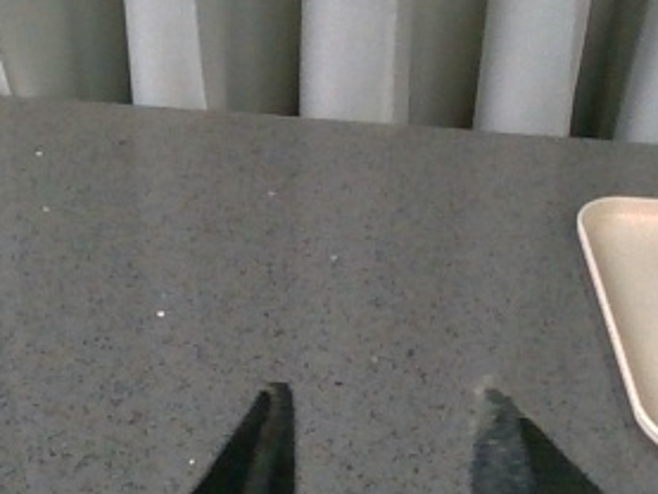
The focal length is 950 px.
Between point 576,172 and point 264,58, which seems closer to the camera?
point 576,172

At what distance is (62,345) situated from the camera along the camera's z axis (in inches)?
18.62

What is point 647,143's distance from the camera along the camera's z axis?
0.695m

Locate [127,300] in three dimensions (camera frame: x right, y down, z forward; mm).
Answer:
(-109, 29, 508)

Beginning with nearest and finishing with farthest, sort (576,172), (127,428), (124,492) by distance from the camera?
(124,492)
(127,428)
(576,172)

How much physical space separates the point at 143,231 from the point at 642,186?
329 millimetres

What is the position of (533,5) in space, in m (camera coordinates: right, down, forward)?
(0.140, -0.165, 0.650)

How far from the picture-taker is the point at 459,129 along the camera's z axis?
0.704 m

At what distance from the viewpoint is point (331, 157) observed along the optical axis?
653 millimetres

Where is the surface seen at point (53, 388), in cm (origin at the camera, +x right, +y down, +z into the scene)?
(-13.1, 6.7, 44.6)

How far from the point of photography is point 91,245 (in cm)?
55.1

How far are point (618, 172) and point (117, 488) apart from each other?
0.413m

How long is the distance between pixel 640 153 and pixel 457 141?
0.129m

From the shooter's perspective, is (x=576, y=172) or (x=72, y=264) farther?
(x=576, y=172)

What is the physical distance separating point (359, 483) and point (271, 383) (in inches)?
2.75

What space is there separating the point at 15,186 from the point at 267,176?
0.164 meters

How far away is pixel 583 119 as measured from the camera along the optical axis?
0.734 meters

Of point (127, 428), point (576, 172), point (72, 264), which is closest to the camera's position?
point (127, 428)

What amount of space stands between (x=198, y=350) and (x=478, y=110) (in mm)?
349

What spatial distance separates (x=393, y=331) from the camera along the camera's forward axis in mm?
494

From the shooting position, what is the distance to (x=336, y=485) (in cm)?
40.5

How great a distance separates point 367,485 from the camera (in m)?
0.406

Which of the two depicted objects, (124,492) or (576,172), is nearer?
(124,492)
